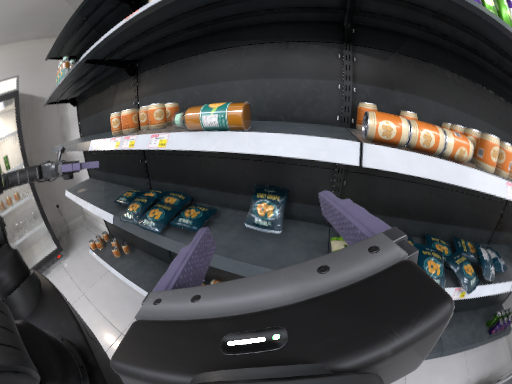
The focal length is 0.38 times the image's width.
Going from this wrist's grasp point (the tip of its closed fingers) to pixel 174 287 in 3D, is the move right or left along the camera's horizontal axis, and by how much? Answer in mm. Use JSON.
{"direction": "left", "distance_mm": 58}

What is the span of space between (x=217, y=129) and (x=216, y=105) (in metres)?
0.055

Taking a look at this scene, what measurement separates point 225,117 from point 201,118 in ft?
0.197

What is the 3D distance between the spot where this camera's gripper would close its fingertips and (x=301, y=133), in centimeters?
26.1

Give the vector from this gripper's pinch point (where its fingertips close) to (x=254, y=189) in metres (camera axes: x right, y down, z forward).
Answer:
(-0.015, -0.039, 0.593)

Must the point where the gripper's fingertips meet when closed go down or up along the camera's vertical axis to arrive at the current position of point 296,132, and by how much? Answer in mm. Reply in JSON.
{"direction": "up", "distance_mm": 155}

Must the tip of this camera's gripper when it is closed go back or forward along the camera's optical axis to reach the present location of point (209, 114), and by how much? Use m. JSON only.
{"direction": "forward", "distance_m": 0.207}

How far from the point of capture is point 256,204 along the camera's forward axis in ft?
2.435

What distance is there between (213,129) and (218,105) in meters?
0.057

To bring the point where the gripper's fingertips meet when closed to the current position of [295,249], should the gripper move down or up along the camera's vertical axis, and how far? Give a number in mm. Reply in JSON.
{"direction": "down", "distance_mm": 169}

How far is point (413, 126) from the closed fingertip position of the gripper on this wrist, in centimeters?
35.0

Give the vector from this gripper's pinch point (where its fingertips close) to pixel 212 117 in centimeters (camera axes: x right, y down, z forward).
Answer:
(-10.4, -19.0, 20.7)

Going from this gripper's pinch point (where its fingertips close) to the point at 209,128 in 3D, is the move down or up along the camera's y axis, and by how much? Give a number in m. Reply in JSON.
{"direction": "up", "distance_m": 0.173}

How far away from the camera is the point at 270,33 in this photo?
51.8 centimetres

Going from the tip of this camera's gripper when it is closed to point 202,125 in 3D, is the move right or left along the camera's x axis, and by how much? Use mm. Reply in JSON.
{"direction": "left", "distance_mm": 131}

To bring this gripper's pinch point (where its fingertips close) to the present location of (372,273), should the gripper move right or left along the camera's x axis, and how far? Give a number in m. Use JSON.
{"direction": "right", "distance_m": 0.028}

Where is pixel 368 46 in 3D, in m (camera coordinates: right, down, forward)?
(0.370, -0.479, 0.430)

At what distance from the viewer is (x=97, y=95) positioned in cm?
92.0

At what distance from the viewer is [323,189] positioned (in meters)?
0.700

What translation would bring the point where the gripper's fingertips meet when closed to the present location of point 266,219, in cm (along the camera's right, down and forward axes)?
(3.1, 7.6, 54.0)
